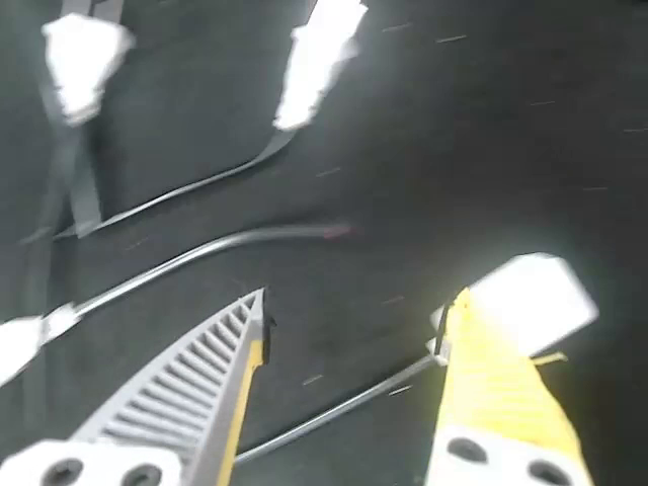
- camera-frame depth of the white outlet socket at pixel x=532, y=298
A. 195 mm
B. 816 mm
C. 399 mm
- A.
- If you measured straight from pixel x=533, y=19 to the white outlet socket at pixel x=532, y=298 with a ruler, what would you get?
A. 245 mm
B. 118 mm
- B.
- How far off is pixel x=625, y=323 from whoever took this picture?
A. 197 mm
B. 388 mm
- A.
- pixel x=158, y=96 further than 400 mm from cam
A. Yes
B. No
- B.
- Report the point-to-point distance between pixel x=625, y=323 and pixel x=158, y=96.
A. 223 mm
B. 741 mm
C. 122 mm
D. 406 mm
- A.
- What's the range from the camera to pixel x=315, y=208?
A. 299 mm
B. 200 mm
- B.
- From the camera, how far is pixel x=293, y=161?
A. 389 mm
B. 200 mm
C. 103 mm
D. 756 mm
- B.
